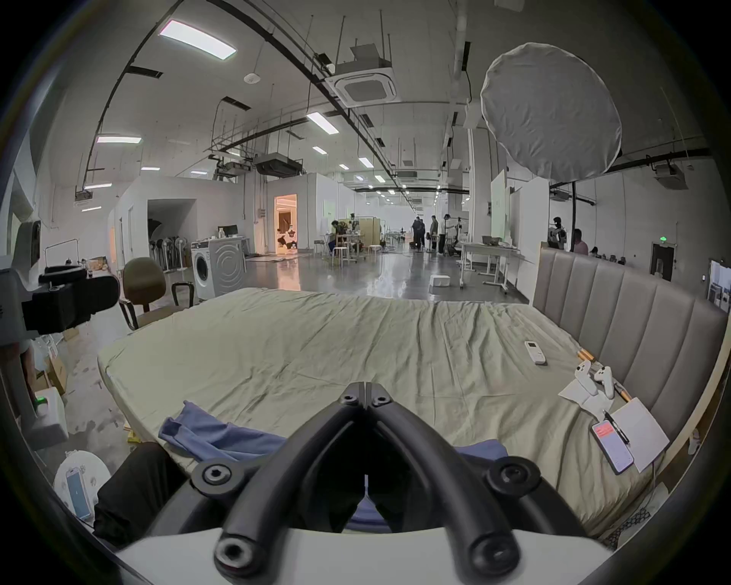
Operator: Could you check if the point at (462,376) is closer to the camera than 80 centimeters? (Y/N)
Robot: Y.
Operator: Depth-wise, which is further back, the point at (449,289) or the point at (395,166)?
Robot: point at (395,166)
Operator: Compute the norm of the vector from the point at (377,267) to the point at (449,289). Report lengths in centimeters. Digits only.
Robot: 229
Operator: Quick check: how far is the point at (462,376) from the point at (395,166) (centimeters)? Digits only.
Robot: 888
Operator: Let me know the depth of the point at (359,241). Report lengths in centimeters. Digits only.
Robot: 712
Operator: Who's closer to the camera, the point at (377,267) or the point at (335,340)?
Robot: point at (335,340)
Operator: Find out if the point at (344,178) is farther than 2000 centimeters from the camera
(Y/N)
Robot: N.
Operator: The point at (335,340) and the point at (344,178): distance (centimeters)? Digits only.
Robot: 848
